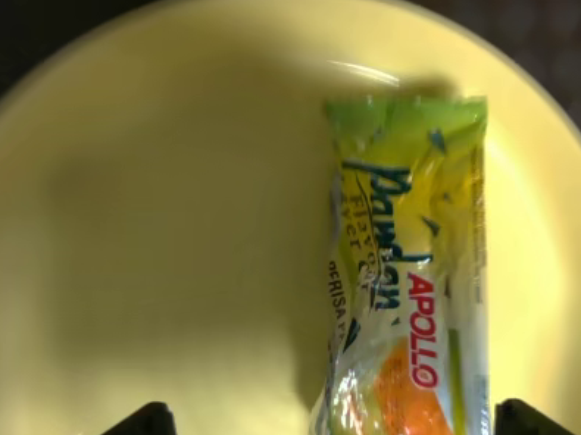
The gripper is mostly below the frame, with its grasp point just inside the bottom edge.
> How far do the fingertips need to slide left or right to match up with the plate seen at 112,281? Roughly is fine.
I'd say 6 centimeters to the left.
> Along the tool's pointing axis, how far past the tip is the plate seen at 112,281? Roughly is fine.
4 centimeters more.
